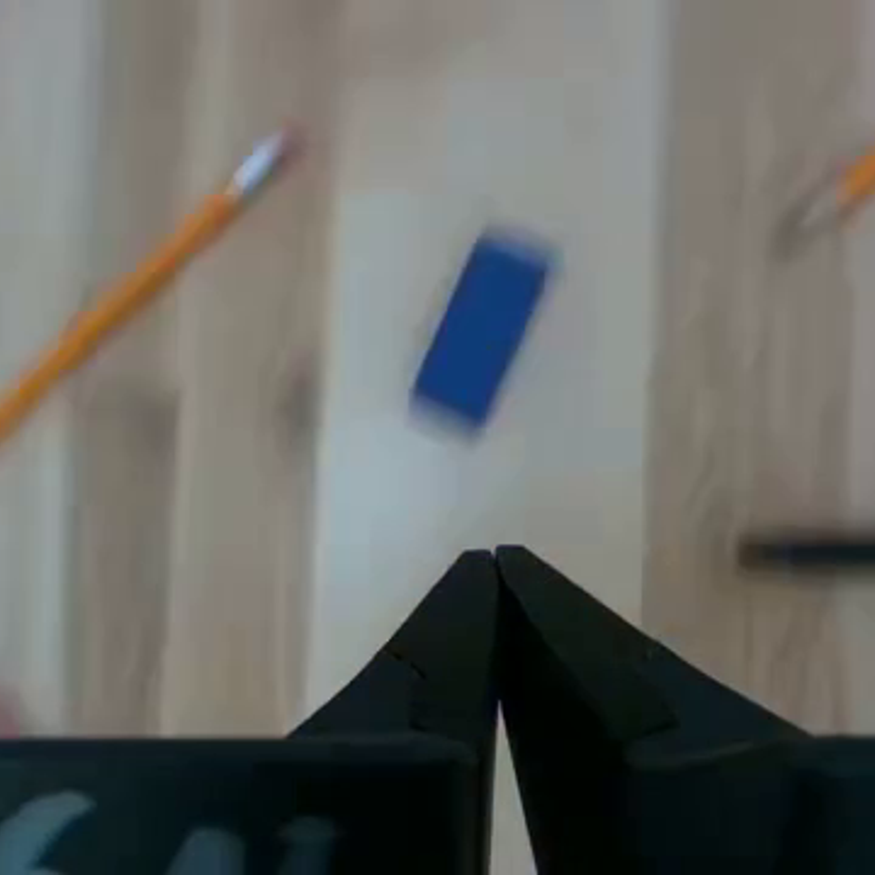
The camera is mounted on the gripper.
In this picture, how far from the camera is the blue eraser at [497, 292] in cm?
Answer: Maybe 19.8 centimeters.
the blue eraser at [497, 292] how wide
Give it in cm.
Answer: Around 2.0 centimeters, I'd say.
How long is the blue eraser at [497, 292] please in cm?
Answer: Around 4.7 centimeters long.
